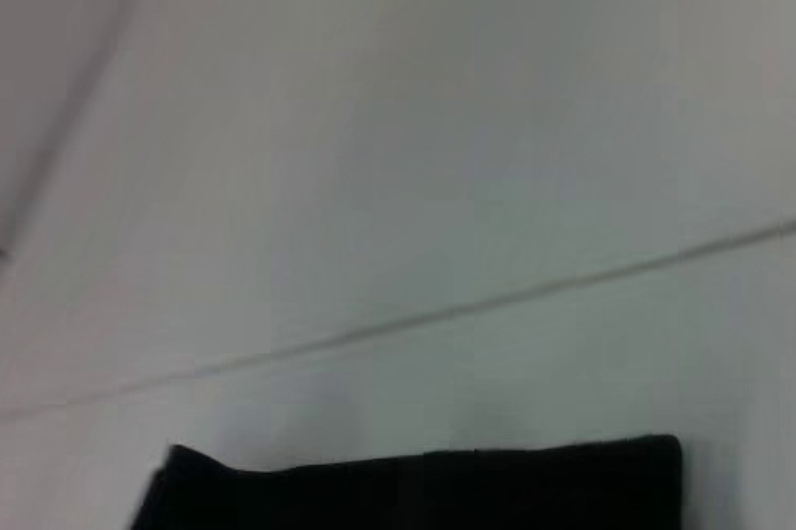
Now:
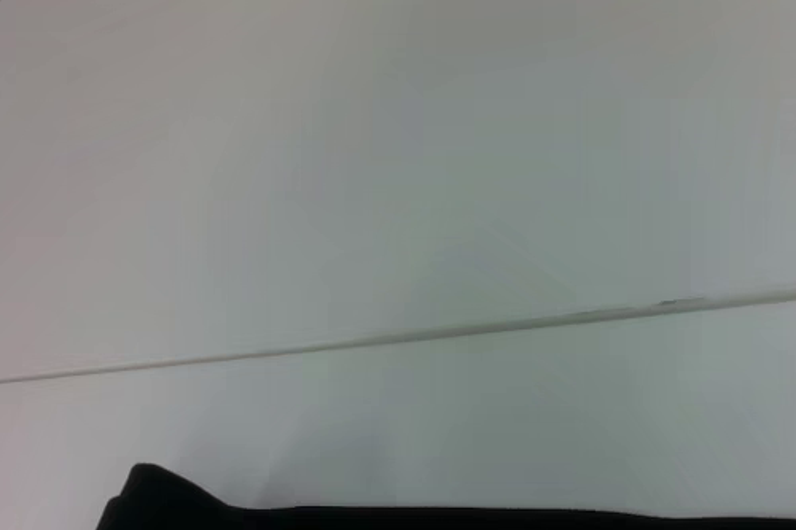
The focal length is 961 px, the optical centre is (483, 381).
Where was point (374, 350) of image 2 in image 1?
[349, 343]
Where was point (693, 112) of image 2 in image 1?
[573, 124]
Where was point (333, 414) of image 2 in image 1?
[321, 395]
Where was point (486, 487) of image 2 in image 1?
[418, 440]
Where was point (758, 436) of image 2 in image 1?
[593, 382]
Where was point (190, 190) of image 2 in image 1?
[225, 225]
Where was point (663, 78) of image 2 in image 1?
[554, 96]
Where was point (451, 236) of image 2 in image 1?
[403, 245]
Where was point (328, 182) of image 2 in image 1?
[321, 209]
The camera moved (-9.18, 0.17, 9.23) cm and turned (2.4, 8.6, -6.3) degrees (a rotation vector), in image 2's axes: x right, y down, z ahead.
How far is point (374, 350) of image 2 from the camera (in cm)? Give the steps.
Match in image 1: (349, 343)
Lens distortion: small
Corrected for the turn = (349, 343) rotated by (-2.4, -8.6, 6.3) degrees = (201, 360)
Parallax in x = 201 - 374 = -173 px
Pixels from centre = 201 - 483 = -282 px
Depth = (focal length * move right - pixels from centre * move ahead) / parallax = (961 * (-9.18) - (-282) * 9.23) / (-173) = (-8821.98 - (-2602.86)) / (-173) = -6219.12 / (-173) = 35.9 cm
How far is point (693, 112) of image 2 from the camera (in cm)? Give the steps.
Match in image 1: (573, 124)
Lens distortion: small
Corrected for the turn = (573, 124) rotated by (-2.4, -8.6, 6.3) degrees = (454, 171)
Parallax in x = 454 - 693 = -239 px
Pixels from centre = 454 - 483 = -29 px
Depth = (focal length * move right - pixels from centre * move ahead) / parallax = (961 * (-9.18) - (-29) * 9.23) / (-239) = (-8821.98 - (-267.67)) / (-239) = -8554.31 / (-239) = 35.8 cm
